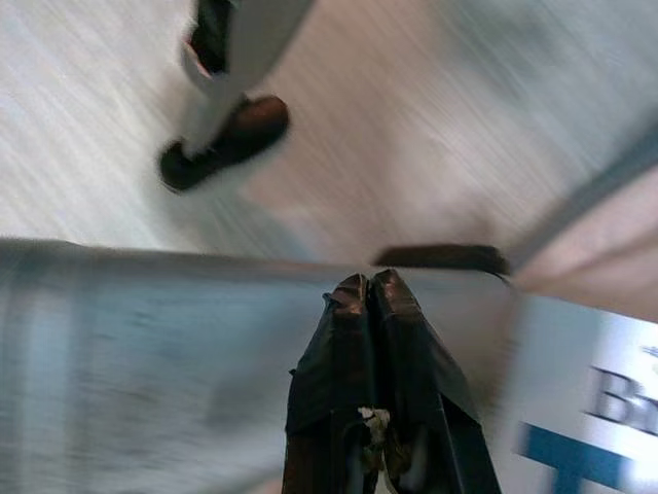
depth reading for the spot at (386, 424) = 7 cm.
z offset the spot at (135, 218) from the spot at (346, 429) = 52 cm.
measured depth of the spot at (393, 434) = 7 cm.
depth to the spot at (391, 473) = 7 cm.
